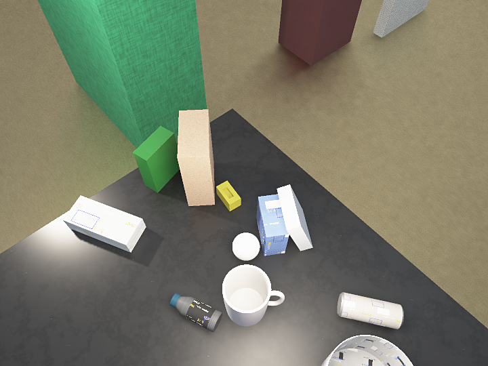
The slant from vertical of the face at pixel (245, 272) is 1 degree.
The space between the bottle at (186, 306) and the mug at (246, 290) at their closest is 10 mm.
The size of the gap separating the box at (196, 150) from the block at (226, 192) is 6 mm.
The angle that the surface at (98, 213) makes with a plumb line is 90 degrees.
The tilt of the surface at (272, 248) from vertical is 0 degrees.
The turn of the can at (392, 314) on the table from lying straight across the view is 13 degrees.
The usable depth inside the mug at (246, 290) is 127 mm.
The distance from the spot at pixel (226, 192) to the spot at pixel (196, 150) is 200 mm.
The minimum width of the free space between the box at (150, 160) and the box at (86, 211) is 102 mm.
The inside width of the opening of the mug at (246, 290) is 89 mm.
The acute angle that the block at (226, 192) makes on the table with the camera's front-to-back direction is 34 degrees.
